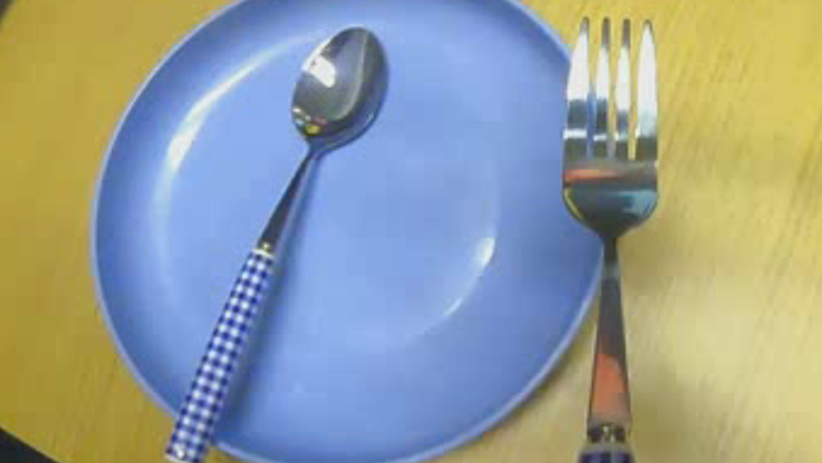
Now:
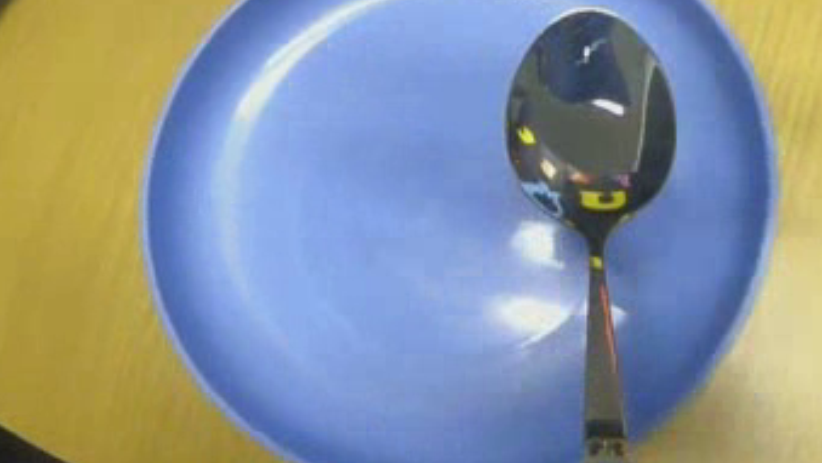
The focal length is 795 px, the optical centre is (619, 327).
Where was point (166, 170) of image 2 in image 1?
[114, 188]
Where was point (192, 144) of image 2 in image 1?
[137, 164]
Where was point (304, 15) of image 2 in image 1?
[239, 52]
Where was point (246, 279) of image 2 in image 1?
[173, 289]
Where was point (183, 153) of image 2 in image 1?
[129, 173]
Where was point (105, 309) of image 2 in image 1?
[60, 309]
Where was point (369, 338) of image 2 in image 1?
[270, 342]
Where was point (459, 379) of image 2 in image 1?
[341, 381]
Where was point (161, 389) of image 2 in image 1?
[102, 380]
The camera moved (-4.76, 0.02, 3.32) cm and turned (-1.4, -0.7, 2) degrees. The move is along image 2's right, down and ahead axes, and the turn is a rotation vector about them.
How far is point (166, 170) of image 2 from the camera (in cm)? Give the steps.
Same point in image 1: (114, 188)
Lens distortion: too large to triangulate
Depth: about 23.2 cm
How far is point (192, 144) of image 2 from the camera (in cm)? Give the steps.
Same point in image 1: (137, 164)
Lens distortion: too large to triangulate
Depth: about 23.9 cm
